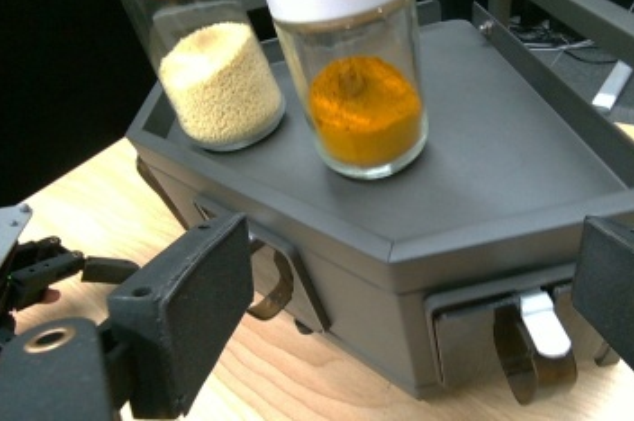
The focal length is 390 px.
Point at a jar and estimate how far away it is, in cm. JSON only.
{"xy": [191, 24], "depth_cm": 20.5}
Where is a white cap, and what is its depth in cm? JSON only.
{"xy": [312, 9], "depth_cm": 15.5}
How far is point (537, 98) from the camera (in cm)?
24.9
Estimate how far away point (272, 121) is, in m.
0.252
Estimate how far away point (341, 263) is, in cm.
15.4
